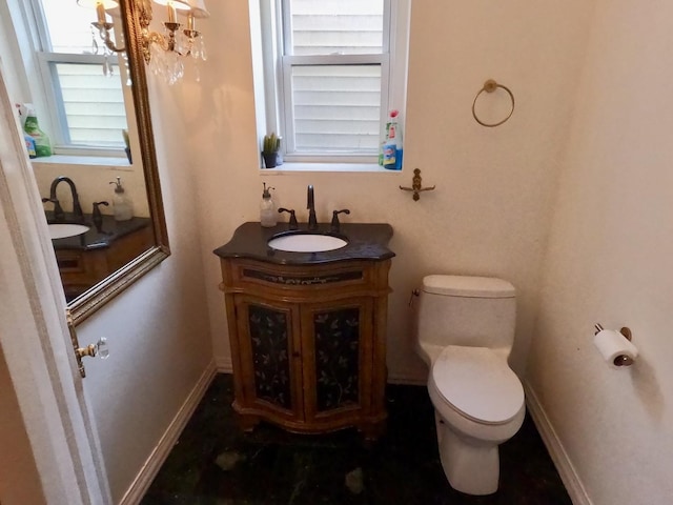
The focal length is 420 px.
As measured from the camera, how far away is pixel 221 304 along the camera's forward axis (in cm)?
218

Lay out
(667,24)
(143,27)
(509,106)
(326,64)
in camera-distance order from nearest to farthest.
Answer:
(667,24) → (143,27) → (509,106) → (326,64)

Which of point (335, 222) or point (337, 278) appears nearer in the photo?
point (337, 278)

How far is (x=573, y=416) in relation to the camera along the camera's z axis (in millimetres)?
1628

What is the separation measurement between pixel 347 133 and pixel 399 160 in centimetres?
35

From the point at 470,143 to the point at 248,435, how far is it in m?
1.61

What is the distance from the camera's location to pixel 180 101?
1.79m

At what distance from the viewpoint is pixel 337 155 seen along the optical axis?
2113 millimetres

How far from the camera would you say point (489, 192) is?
1.82 m

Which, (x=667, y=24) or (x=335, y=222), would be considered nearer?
(x=667, y=24)

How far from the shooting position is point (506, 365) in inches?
66.9

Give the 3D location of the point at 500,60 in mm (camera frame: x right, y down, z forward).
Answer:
(645, -757, 1648)

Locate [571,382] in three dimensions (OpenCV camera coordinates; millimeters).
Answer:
(928, 513, 1649)

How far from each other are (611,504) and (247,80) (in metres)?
2.05

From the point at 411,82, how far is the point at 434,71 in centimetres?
10

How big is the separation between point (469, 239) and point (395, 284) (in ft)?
1.33

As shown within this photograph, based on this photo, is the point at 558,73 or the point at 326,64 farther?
the point at 326,64

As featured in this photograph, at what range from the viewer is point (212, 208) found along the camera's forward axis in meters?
1.99

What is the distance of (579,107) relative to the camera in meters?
1.63

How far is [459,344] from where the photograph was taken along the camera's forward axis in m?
1.85

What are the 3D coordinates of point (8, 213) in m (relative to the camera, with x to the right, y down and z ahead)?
(-0.52, -0.06, 0.66)

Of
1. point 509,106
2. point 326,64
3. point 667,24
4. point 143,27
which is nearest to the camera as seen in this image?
point 667,24

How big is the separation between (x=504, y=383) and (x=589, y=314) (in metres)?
0.40
